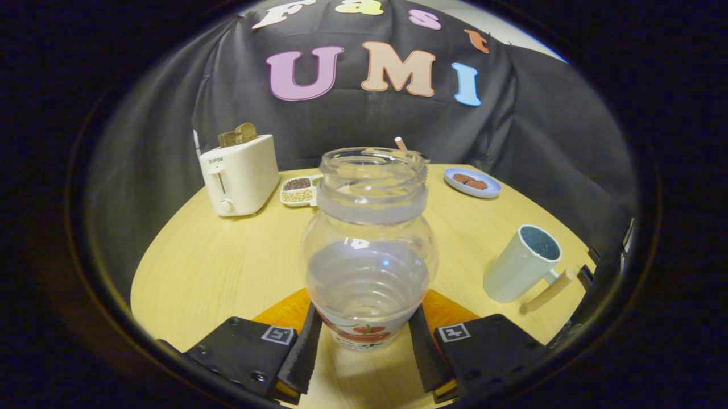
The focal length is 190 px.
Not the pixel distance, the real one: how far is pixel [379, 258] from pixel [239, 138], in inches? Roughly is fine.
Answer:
Looks like 16 inches.
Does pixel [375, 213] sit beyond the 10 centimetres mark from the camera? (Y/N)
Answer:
N
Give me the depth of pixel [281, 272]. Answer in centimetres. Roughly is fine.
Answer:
Its depth is about 22 centimetres.
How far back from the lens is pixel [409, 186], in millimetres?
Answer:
Approximately 68 millimetres.
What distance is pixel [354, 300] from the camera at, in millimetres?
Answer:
It's roughly 75 millimetres from the lens.
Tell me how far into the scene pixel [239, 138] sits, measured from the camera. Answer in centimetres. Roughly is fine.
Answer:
Pixel [239, 138] sits about 30 centimetres away.
